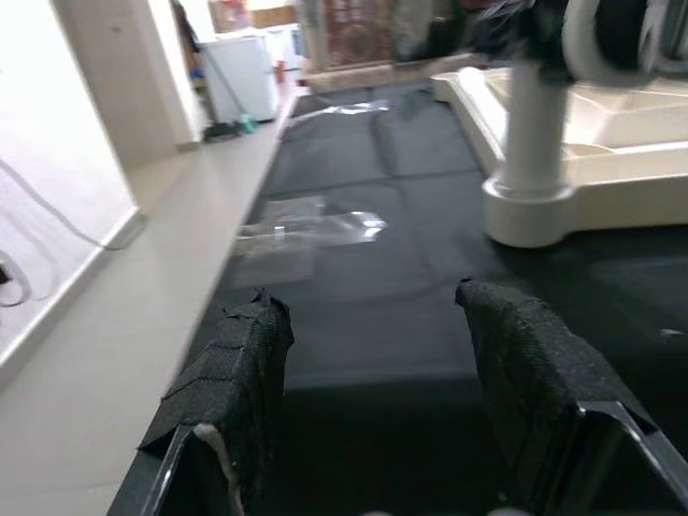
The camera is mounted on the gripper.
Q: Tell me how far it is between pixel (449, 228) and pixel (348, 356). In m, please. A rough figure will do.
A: It's about 0.15 m.
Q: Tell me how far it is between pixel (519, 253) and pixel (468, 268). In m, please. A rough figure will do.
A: It's about 0.04 m.
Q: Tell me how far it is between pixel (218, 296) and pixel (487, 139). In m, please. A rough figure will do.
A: It's about 0.29 m.
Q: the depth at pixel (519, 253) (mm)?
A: That's 291 mm.
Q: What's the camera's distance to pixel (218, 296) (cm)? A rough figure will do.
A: I'd say 29 cm.
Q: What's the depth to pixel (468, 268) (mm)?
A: It's roughly 281 mm from the lens.
